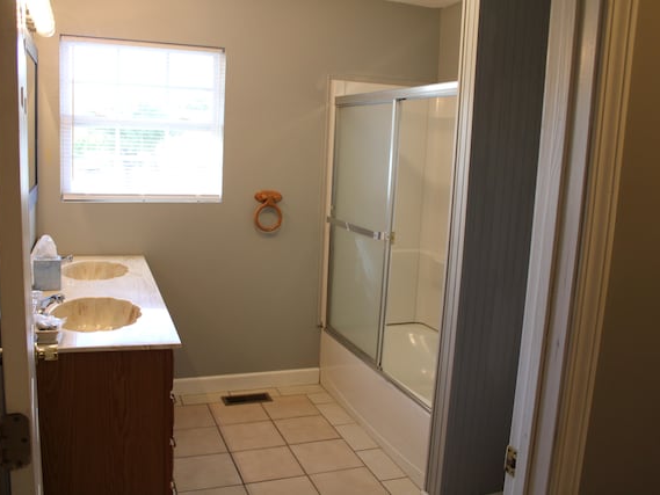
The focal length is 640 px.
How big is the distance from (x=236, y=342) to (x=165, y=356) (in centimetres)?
183

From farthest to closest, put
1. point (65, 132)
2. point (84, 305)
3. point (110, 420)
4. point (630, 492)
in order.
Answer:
point (65, 132)
point (84, 305)
point (110, 420)
point (630, 492)

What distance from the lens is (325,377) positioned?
4.25 m

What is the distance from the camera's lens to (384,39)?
4086 millimetres

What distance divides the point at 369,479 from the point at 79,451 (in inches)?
57.6

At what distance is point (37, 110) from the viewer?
339cm

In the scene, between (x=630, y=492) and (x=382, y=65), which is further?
(x=382, y=65)

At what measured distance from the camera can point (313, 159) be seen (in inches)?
160

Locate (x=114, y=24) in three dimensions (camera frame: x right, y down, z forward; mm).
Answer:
(-1193, -1231, 3503)

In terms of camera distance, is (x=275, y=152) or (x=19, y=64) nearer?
(x=19, y=64)

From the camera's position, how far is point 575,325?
1.17m

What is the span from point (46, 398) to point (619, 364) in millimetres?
1797

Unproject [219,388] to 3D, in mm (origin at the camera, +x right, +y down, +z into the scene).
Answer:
(-702, 901, 4050)

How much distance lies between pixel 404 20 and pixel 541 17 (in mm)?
1818

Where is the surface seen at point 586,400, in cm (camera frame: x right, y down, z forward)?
(48, 29, 120)

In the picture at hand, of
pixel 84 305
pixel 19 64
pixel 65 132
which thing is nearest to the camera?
pixel 19 64

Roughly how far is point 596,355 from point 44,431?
1.79 m

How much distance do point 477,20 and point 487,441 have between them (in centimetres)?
167

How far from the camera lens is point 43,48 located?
3.36 meters

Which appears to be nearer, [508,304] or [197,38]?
[508,304]

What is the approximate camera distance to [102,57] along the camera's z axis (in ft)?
11.7

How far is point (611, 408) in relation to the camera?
4.05 feet

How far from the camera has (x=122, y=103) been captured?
365 centimetres
